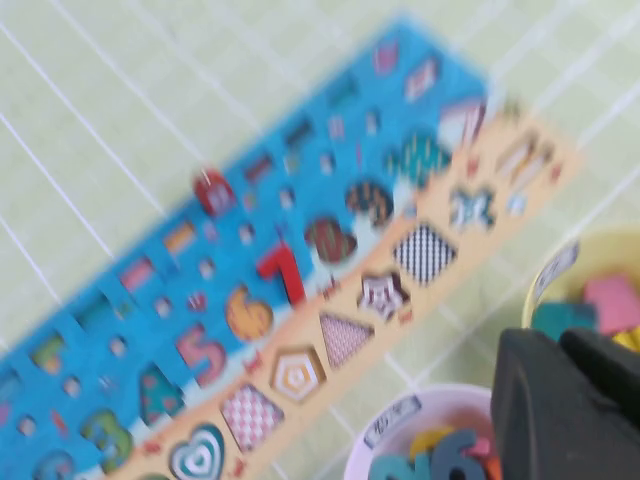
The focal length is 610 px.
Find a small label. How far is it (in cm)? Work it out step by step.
Location: (405, 407)
Endpoints: (365, 441), (416, 398)
Apparent size = √((416 - 365)² + (441 - 398)²) = 67 px
Physical size ≈ 3.7 cm
Depth = focal length × physical size / apparent size = 610 × 3.7 / 67 = 33.7 cm
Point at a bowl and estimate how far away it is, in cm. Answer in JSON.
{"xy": [458, 405], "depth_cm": 34.5}
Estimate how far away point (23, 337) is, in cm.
44.2
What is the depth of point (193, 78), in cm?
50.2
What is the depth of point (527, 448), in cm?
8.5
